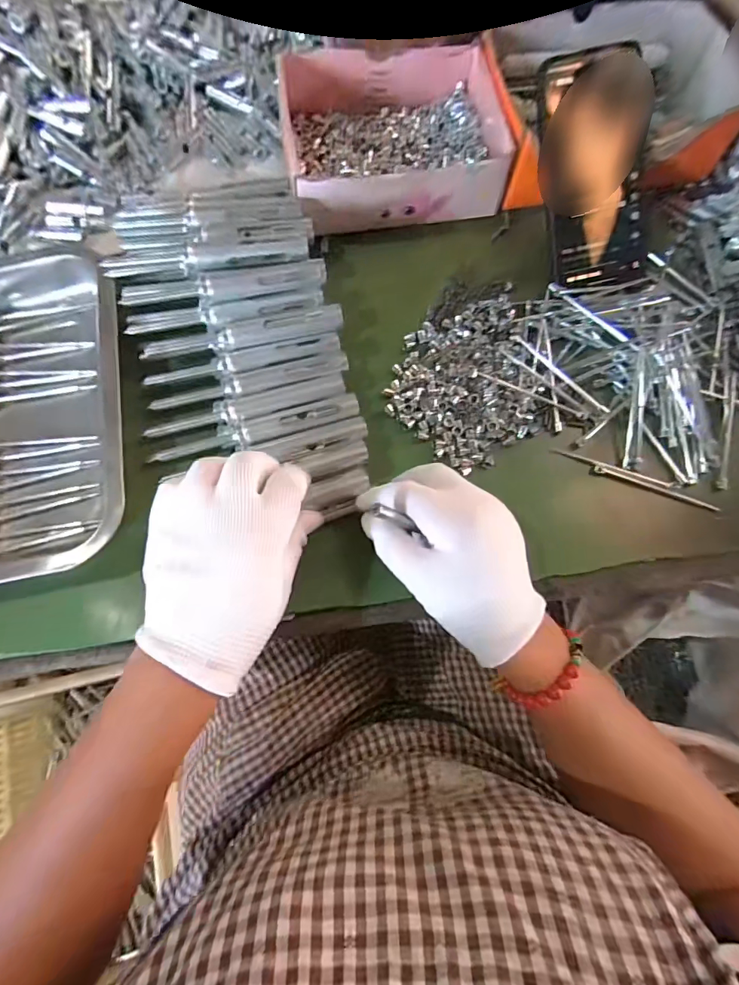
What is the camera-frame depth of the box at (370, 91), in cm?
37.1
